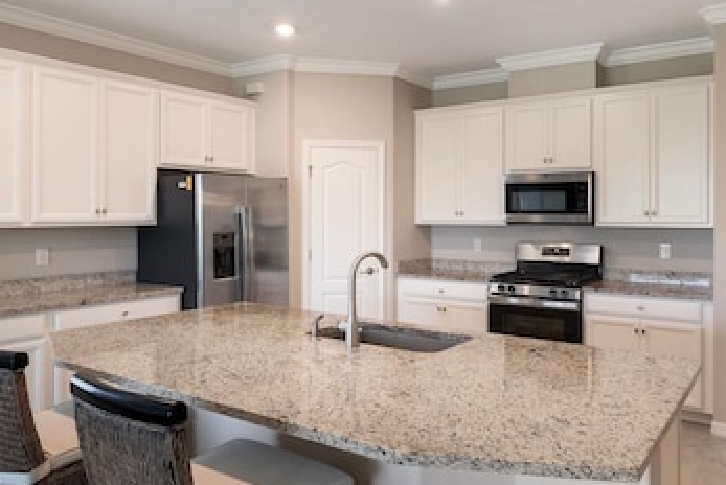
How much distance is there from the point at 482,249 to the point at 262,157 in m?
2.09

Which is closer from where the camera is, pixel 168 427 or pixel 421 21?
pixel 168 427

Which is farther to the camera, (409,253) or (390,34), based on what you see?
(409,253)

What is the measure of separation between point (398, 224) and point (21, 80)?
2897 millimetres

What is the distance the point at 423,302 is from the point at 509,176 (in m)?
1.25

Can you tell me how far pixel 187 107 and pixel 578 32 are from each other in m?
2.89

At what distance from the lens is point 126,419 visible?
1284 millimetres

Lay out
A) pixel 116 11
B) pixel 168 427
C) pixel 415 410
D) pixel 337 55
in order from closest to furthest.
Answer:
pixel 168 427
pixel 415 410
pixel 116 11
pixel 337 55

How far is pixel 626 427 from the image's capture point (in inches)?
53.2

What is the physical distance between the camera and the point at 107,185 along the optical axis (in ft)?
13.1

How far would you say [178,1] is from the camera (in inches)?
139

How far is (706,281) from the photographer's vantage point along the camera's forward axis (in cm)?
415

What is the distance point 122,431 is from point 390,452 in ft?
1.86

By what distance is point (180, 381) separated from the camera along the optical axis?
179cm

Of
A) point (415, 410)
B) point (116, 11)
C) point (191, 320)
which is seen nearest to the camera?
point (415, 410)

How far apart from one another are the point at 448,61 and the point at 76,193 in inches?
117

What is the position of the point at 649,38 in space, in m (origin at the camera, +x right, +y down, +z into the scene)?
(2.07, -1.47, 4.02)

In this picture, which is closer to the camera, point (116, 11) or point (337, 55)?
point (116, 11)

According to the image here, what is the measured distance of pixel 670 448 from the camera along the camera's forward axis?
1775 millimetres

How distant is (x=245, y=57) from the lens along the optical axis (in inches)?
189

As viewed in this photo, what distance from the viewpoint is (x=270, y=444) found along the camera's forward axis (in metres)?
1.96

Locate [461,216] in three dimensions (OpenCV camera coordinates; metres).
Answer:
(0.86, -0.24, 5.03)

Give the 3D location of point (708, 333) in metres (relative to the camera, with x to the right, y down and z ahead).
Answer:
(2.20, 0.57, 3.65)
